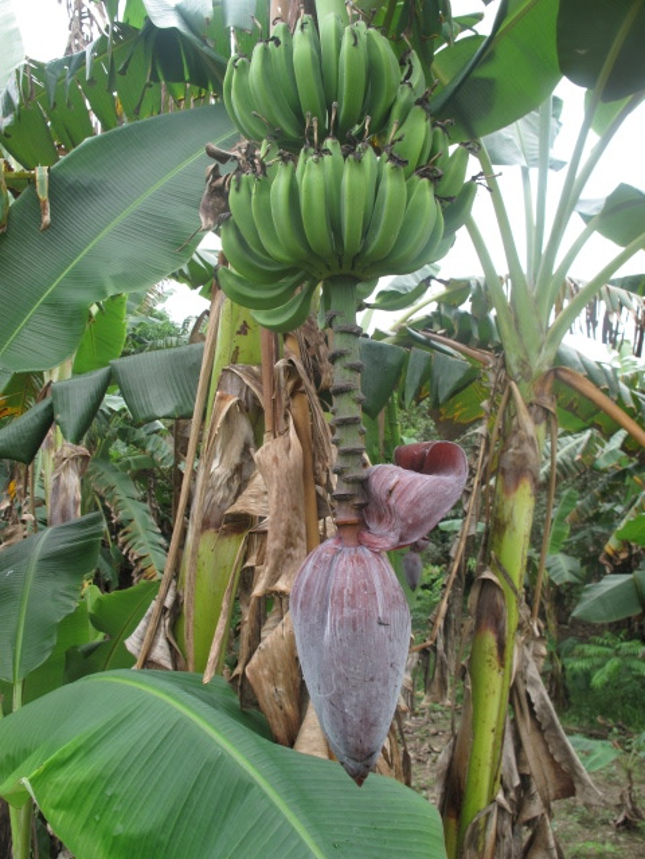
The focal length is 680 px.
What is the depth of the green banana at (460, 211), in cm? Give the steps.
Endpoints: (473, 180), (444, 236)
True size ≈ 8.9 cm
Size in the image = √((473 - 444)² + (236 - 180)²) = 63 px
Depth = focal length × true size / size in the image = 680 × 8.9 / 63 = 96.1 cm
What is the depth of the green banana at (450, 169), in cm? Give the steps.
Endpoints: (463, 146), (444, 199)
True size ≈ 7.8 cm
Size in the image = √((463 - 444)² + (199 - 146)²) = 56 px
Depth = focal length × true size / size in the image = 680 × 7.8 / 56 = 94.7 cm
